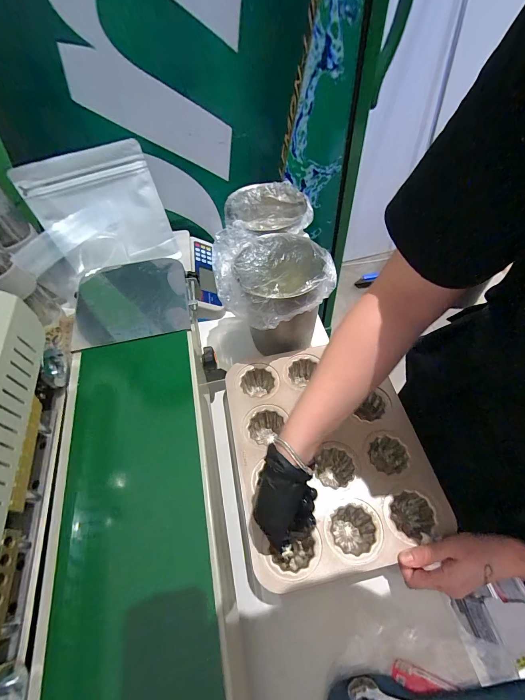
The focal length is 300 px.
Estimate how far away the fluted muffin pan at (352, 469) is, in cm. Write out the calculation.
Endpoints: (305, 350), (363, 573)
Physical span ≈ 34.2 cm
Span in the image = √((363 - 305)² + (573 - 350)²) = 230 px
Distance = focal length · physical span / span in the image = 300 · 34.2 / 230 = 44.6 cm
